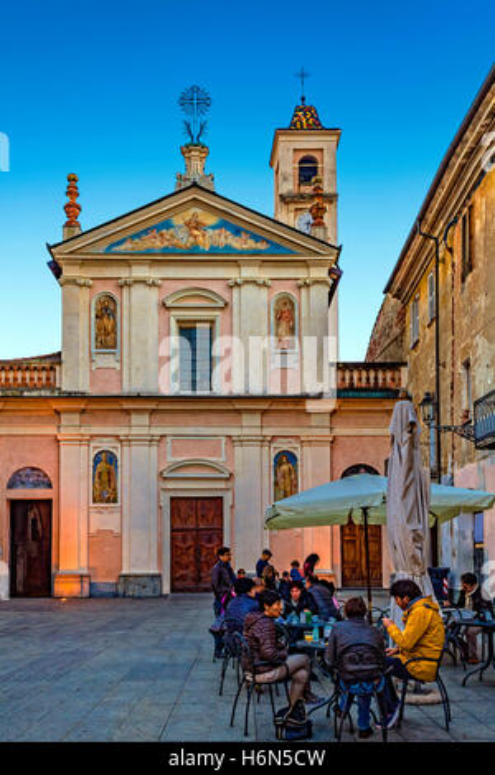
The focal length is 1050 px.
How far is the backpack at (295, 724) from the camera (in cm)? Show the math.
Opposite edges: (274, 722), (311, 722)
Actual size ≈ 31.9 cm
Size in the image = 311 - 274 = 37 px
Depth = focal length × actual size / size in the image = 1050 × 31.9 / 37 = 905.3 cm
